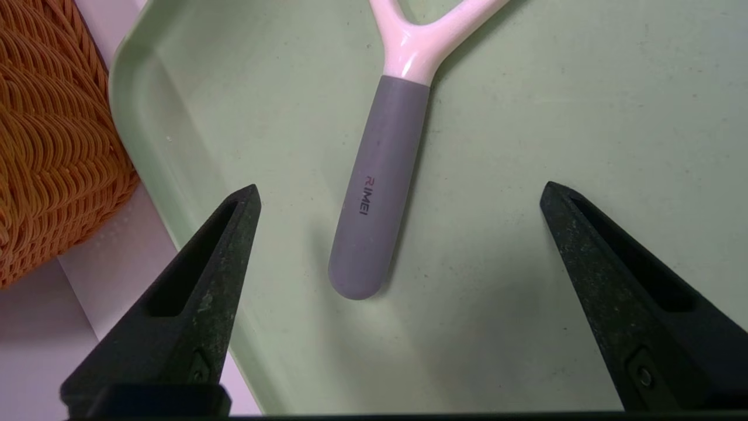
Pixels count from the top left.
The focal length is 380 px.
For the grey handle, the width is 0.021 metres.
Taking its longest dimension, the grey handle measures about 0.081 metres.
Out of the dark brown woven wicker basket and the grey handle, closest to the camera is the grey handle.
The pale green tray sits 0.113 metres from the camera.
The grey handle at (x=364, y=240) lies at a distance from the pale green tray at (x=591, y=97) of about 0.085 metres.
